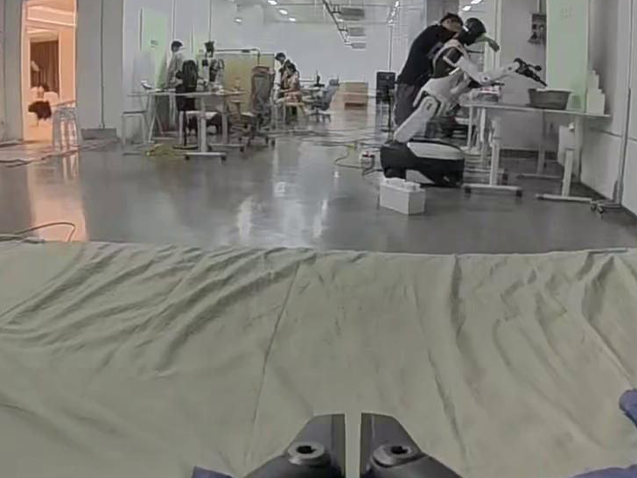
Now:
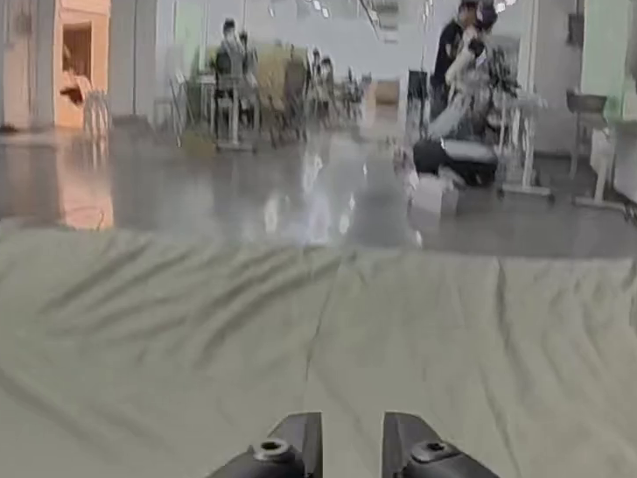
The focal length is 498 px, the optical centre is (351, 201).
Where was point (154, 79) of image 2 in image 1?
[122, 91]
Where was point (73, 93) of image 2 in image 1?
[42, 107]
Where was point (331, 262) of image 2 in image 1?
[292, 263]
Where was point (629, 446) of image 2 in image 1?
[576, 427]
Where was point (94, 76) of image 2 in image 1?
[63, 90]
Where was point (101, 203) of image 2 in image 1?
[73, 216]
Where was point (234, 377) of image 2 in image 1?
[196, 375]
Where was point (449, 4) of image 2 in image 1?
[414, 7]
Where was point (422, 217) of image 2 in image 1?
[390, 218]
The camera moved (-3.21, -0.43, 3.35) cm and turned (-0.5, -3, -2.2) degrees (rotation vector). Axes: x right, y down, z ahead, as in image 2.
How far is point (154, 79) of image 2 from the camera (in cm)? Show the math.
Match in image 1: (122, 91)
Lens distortion: too large to triangulate
Depth by eye ≈ 666.0 cm
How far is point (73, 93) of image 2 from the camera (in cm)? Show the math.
Match in image 1: (42, 107)
Lens distortion: too large to triangulate
Depth by eye ≈ 665.2 cm
